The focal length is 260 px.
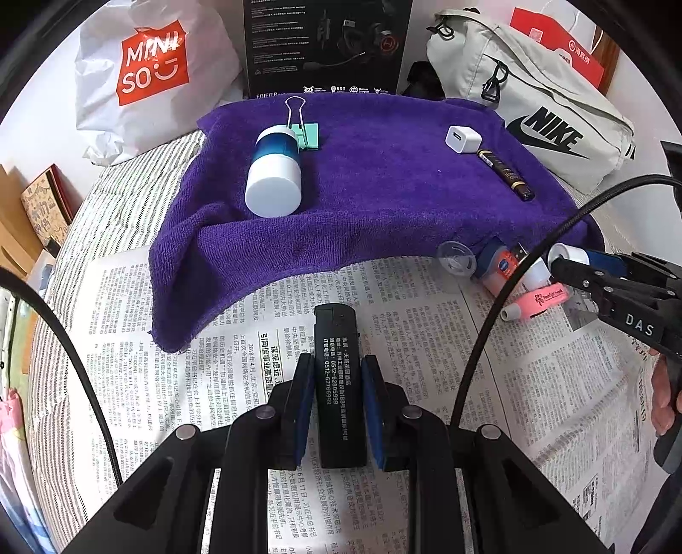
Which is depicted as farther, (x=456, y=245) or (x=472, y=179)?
(x=472, y=179)

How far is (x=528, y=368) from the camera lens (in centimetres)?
12.7

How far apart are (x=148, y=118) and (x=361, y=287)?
304mm

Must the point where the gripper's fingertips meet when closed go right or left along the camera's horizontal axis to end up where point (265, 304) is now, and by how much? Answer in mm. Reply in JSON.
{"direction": "left", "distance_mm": 39}

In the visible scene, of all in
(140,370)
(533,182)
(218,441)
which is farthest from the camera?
(533,182)

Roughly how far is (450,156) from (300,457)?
0.916 ft

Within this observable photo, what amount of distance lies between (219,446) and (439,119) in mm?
356

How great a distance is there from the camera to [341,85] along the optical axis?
10.79 inches

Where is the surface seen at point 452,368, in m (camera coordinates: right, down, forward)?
(0.062, 0.039, 0.127)

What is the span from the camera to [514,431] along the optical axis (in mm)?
107

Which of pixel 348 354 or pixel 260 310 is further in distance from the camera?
pixel 260 310

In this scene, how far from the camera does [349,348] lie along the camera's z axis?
0.119 metres

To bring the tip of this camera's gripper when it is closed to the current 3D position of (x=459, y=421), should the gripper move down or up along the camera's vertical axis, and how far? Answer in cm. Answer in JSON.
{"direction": "down", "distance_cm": 3.0}

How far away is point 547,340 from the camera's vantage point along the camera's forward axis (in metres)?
0.136

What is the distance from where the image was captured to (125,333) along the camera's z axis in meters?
0.123

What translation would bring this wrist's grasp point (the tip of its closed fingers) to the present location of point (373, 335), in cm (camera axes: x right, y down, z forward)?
(2.0, -1.4, 0.6)

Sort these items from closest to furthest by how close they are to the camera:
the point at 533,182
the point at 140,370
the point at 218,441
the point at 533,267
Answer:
the point at 218,441, the point at 140,370, the point at 533,267, the point at 533,182

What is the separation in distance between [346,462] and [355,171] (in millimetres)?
199

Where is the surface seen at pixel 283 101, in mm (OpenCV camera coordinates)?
(-56, -206, 217)

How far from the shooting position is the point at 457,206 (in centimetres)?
18.4

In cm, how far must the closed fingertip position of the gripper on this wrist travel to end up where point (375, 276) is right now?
5.7

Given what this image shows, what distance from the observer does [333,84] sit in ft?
0.890

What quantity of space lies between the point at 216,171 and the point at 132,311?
0.114 metres

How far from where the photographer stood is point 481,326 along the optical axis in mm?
140

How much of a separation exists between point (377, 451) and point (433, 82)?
1.612 feet

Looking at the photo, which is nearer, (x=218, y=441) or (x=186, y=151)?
(x=218, y=441)

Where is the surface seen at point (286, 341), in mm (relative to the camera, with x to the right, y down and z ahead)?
(-26, 23, 132)
